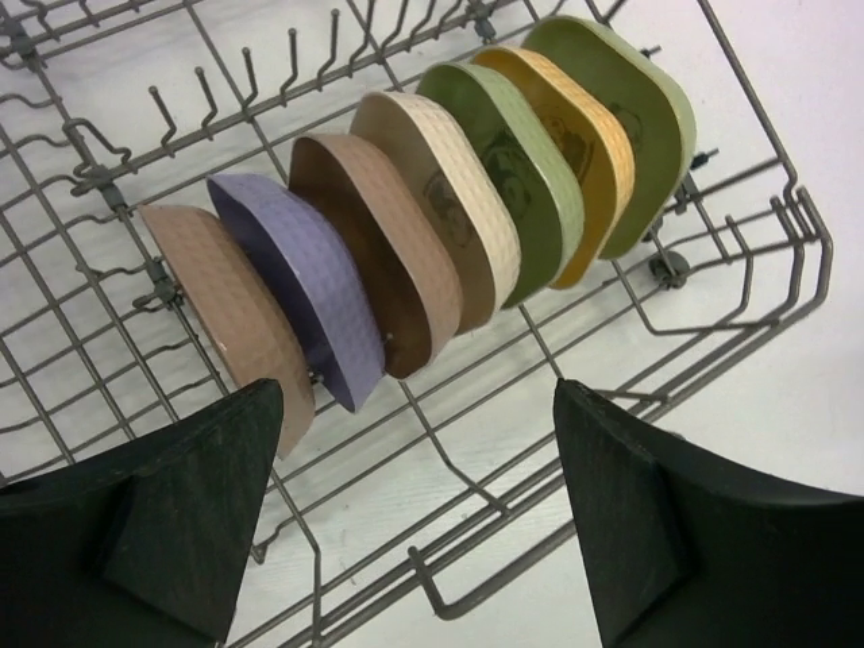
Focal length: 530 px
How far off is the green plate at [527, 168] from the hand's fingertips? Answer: About 157 mm straight-line.
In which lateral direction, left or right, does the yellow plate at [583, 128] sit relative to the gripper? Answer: Right, I think.
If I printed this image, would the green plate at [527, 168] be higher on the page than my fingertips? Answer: Yes.
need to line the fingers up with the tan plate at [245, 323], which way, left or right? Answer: I'd say left.
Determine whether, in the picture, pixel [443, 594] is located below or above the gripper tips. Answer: In the picture, pixel [443, 594] is below the gripper tips.
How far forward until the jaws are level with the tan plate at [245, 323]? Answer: 70 mm ahead.
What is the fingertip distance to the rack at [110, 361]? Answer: Looks like 295 mm.
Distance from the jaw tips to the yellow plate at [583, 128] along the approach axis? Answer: I'd say 170 mm.
